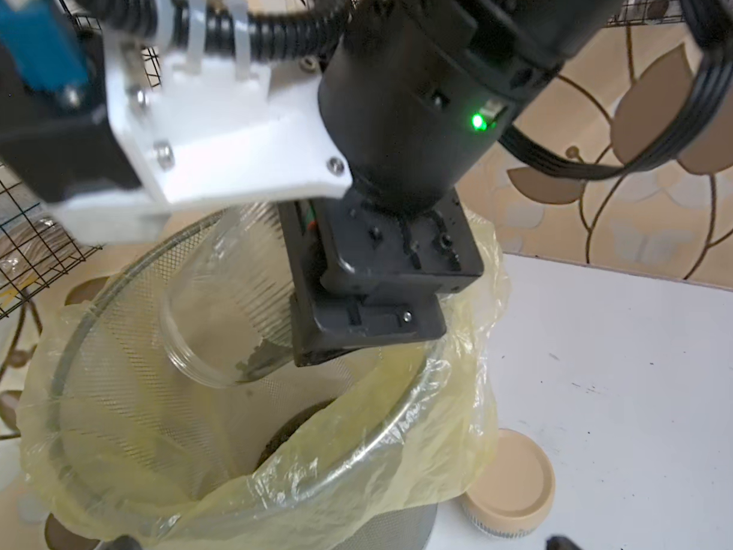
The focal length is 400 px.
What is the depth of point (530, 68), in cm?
11.5
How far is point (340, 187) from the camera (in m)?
0.14
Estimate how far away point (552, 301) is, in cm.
56.2
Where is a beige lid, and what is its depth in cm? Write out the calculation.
Location: (507, 500)
Opposite edges: (489, 532), (539, 446)
Size in pixels = √((539 − 489)² + (532 − 446)²) = 99 px
Real size ≈ 8.4 cm
Distance from the camera = focal length × real size ÷ size in pixels = 400 × 8.4 ÷ 99 = 33.9 cm
